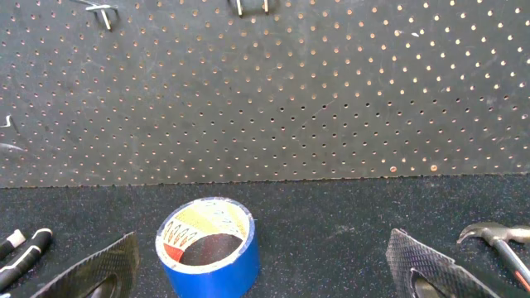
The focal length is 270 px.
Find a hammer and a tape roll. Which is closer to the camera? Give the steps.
Hammer: pixel (495, 233), depth ≈ 25.4 cm
Tape roll: pixel (207, 241), depth ≈ 29.5 cm
Depths: 25.4 < 29.5
Answer: hammer
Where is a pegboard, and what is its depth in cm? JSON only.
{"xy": [320, 89], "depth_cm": 31.8}
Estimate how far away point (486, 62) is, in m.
0.287
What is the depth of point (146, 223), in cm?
33.3
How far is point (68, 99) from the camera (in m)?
0.355
